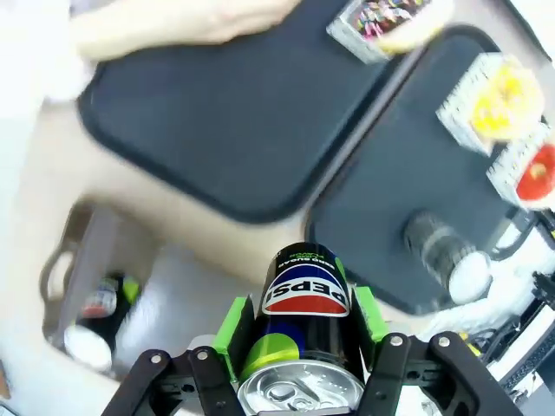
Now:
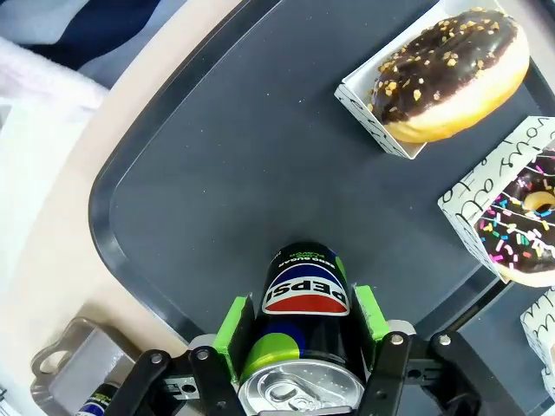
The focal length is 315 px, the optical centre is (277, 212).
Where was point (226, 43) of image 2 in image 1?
out of view
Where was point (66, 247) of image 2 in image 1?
[59, 148]
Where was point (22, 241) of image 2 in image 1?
[18, 166]
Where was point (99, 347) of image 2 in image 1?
[97, 235]
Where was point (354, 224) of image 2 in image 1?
[271, 52]
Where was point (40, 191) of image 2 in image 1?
[32, 112]
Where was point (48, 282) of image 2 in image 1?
[45, 192]
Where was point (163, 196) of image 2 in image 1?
[134, 71]
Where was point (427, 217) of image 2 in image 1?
[322, 37]
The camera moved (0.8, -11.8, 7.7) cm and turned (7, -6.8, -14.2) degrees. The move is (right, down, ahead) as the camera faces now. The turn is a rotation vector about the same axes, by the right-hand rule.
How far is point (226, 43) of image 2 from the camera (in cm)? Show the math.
Same point in image 1: out of view, so can't triangulate
Estimated depth ≈ 18.1 cm
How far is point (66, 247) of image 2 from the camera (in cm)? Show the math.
Same point in image 1: (59, 148)
Lens distortion: too large to triangulate
Estimated depth ≈ 24.0 cm
